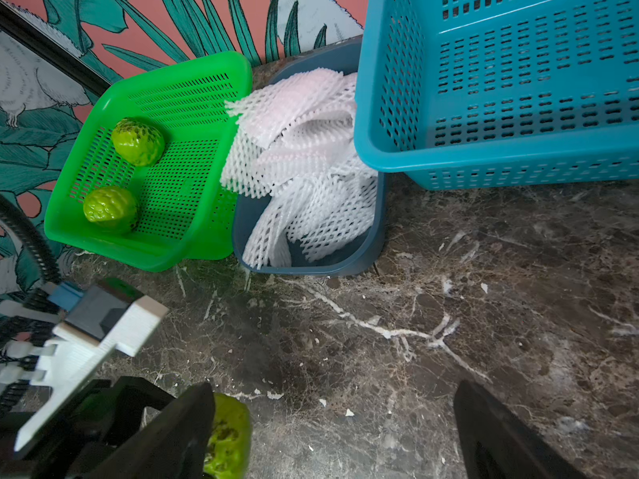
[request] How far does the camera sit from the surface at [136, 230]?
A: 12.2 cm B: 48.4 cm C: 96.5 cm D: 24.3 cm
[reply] B
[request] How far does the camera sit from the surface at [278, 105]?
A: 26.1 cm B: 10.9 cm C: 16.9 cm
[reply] A
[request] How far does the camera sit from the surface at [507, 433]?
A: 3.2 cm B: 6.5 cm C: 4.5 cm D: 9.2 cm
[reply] B
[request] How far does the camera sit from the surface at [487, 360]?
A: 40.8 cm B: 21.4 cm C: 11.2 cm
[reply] B
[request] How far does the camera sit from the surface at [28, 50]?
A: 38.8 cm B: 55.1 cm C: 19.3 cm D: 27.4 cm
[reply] B
